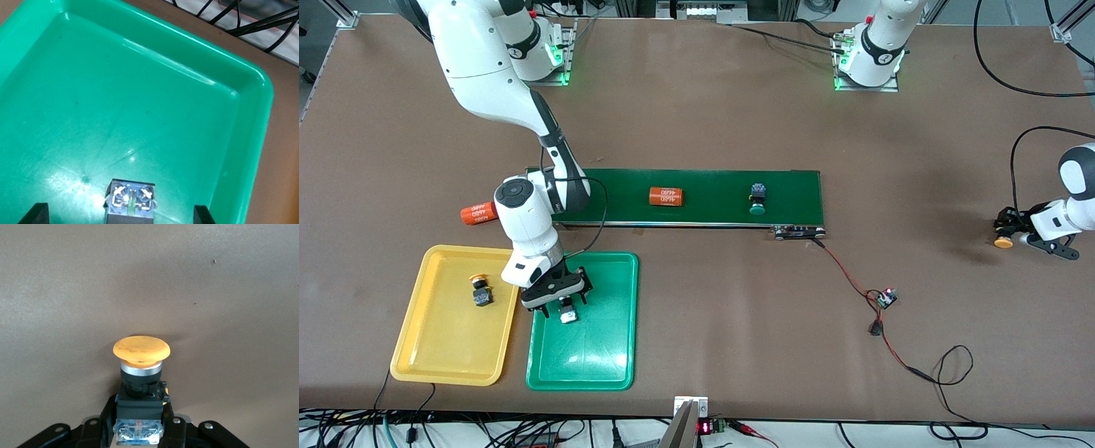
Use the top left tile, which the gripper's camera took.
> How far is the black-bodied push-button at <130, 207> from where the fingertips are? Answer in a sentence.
The distance from the fingertips to the black-bodied push-button at <130, 207> is 2 centimetres.
